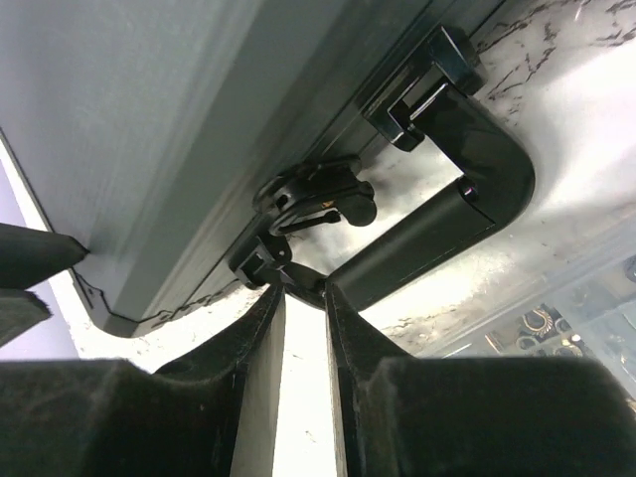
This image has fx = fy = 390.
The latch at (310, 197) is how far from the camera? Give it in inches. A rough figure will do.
About 6 inches
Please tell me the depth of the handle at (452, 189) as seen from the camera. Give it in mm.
About 146 millimeters
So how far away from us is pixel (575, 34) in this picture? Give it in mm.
About 126 millimeters
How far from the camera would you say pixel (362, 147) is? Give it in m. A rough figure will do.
About 0.16 meters
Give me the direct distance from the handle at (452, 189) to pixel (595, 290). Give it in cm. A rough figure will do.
About 6 centimeters
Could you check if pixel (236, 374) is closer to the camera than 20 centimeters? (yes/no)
Yes
